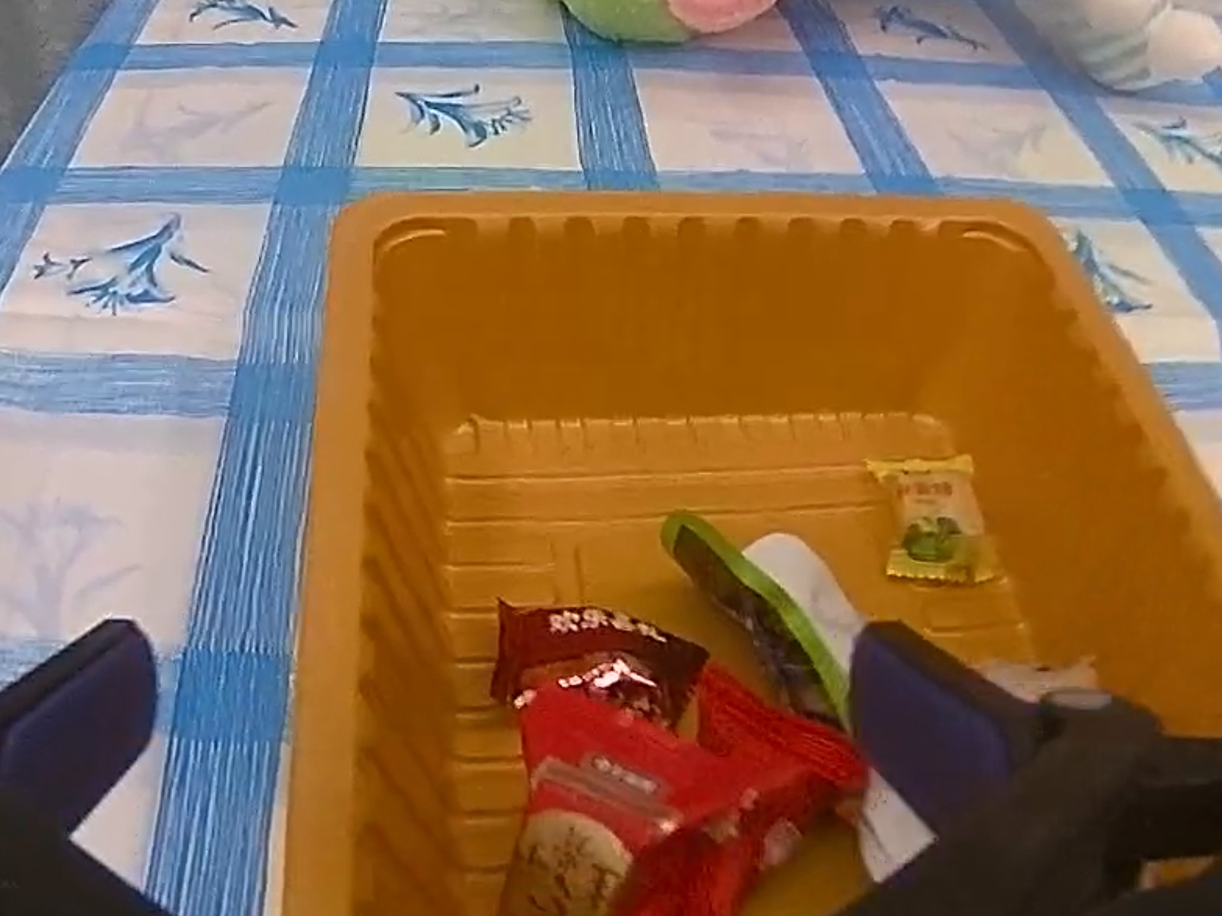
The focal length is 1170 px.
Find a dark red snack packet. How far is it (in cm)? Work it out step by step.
Pixel: (593, 649)
Edge pixels: (498, 647), (696, 676)
Apparent span = √((696 - 498)² + (676 - 647)²) = 200 px
Actual span ≈ 4.8 cm
Depth = focal length · actual span / apparent span = 1170 · 4.8 / 200 = 28.1 cm
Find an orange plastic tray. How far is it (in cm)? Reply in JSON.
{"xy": [540, 375], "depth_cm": 34.3}
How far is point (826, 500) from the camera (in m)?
0.33
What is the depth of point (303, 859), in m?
0.18
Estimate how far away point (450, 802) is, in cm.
25.4
